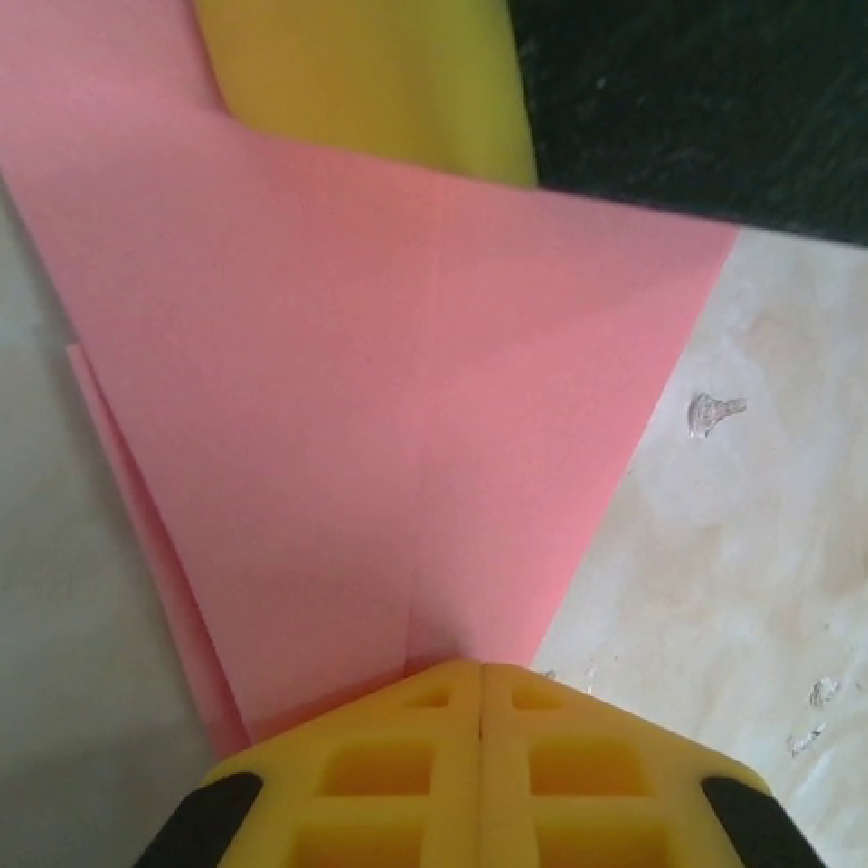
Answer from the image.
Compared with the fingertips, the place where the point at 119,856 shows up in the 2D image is lower.
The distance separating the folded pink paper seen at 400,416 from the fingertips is 4 cm.
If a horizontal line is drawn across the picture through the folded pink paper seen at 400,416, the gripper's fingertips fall below it.
